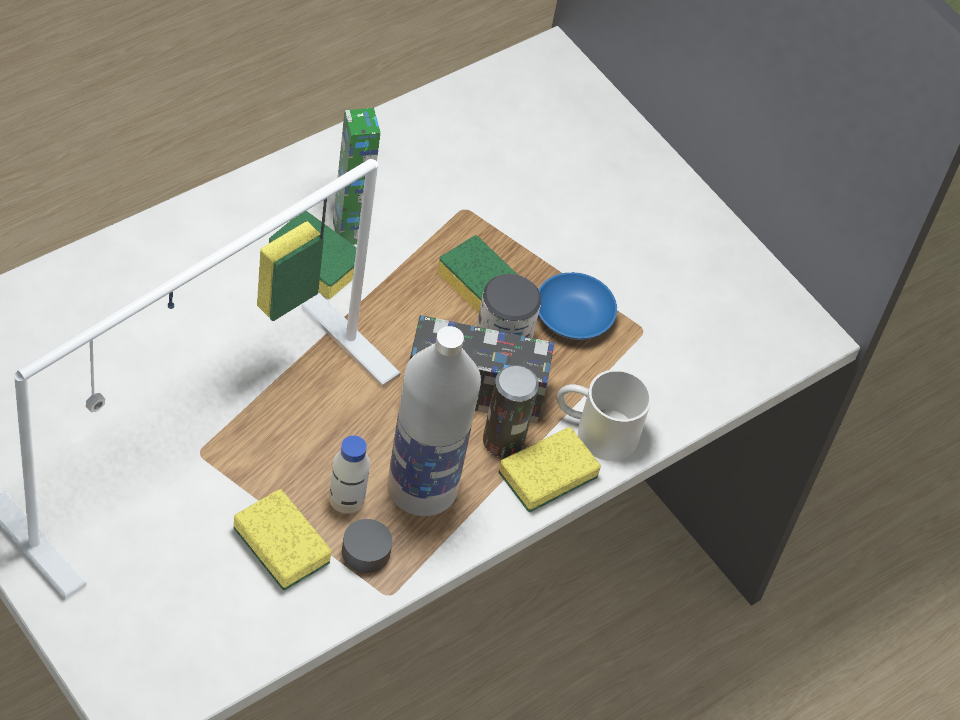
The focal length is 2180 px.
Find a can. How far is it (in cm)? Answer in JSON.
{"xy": [510, 411], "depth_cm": 263.8}
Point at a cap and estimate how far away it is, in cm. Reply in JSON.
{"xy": [367, 545], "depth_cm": 259.5}
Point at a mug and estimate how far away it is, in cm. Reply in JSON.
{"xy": [610, 413], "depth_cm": 278.1}
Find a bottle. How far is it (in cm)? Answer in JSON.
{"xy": [350, 476], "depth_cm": 258.4}
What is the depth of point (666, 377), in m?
2.830
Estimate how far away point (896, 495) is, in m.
3.605
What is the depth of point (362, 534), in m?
2.603
